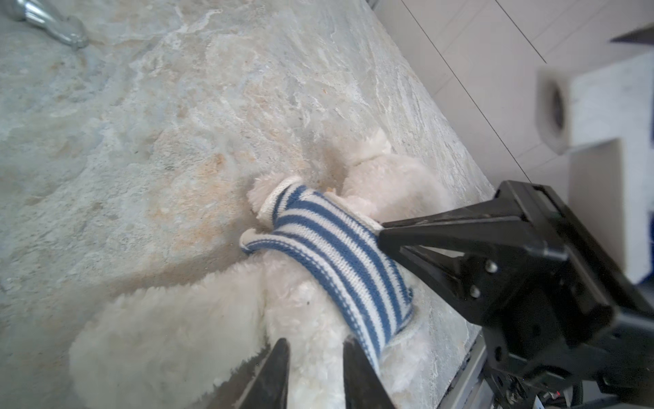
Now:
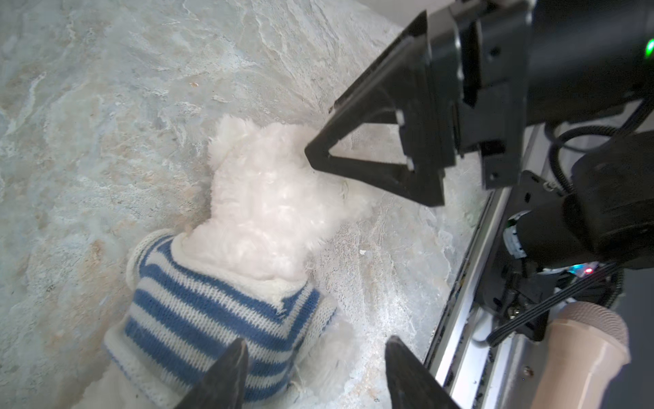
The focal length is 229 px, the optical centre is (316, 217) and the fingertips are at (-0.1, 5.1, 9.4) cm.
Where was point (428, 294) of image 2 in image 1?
[450, 348]
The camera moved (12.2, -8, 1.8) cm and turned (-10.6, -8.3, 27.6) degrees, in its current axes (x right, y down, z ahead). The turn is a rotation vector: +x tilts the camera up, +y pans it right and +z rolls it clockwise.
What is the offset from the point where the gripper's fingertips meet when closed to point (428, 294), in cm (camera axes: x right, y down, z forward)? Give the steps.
Match in image 1: (450, 348)
Lens distortion: small
With the camera's turn undone = (450, 348) rotated by (10.6, 8.3, -27.6) degrees = (528, 223)
Shift in x = 528 - 428 = 100 px
Pixels from centre = 528 - 316 = 212 px
Depth = (focal length × move right - pixels from centre × move ahead) / shift = (229 × 12.2 - 212 × 1.8) / 100 = (2793.8 - 381.6) / 100 = 2412.2 / 100 = 24.1 cm
Right of the camera ≈ 11.9 cm
Down from the camera ≈ 7.6 cm
Offset = (right, down, depth) - fingertips = (11.9, 7.6, 24.1) - (-0.1, 5.1, 9.4) = (12.0, 2.5, 14.7) cm
Would closing now pinch that exact spot? no
